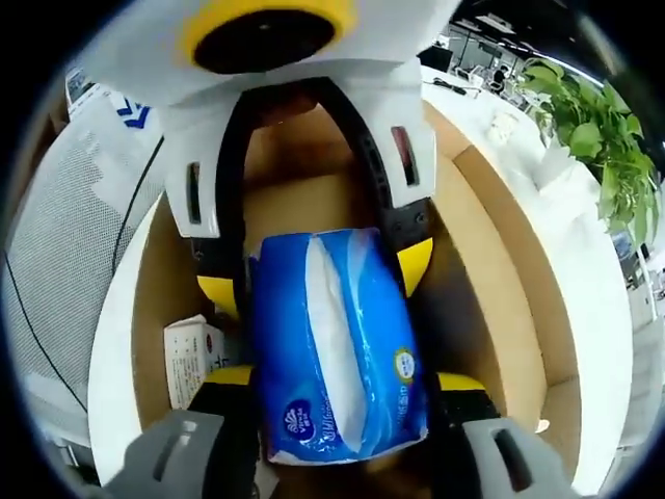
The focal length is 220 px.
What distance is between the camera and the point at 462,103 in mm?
465

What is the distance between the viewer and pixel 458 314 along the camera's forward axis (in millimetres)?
95

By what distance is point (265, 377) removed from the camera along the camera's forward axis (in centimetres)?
9.0

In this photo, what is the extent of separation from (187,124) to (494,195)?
0.863ft

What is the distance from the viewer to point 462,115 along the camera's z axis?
39.6 centimetres

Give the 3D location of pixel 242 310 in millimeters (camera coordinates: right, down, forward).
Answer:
(-59, 25, 117)

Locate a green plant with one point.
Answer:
(587, 113)

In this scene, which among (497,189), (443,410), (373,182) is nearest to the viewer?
(443,410)

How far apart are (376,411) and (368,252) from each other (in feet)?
0.257

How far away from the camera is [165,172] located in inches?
2.37

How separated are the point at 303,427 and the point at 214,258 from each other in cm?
8.3

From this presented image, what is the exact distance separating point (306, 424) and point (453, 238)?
0.343 ft

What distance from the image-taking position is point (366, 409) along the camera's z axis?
0.072 m

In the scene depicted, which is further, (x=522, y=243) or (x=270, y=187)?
(x=270, y=187)

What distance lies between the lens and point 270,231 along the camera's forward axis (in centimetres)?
18.7

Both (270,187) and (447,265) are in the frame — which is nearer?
(447,265)

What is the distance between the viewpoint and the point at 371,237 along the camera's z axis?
0.404 feet

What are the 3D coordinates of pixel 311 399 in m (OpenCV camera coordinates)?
(-0.012, 0.049, 0.071)
